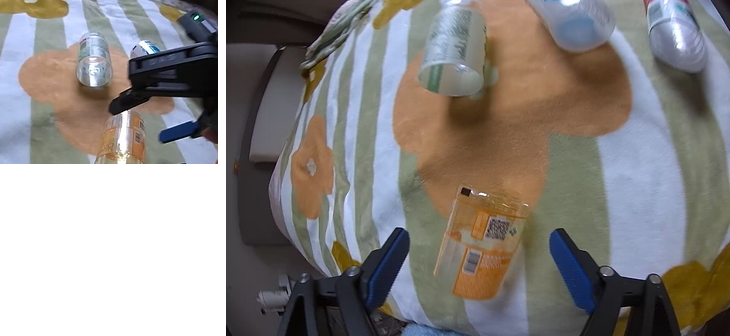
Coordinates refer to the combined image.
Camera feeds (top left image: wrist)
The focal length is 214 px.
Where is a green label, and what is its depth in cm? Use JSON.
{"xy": [93, 63], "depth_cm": 37.8}
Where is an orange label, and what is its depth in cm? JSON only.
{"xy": [122, 152], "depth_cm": 23.3}
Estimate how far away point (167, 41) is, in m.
0.59
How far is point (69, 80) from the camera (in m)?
0.40
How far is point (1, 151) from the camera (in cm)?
27.3
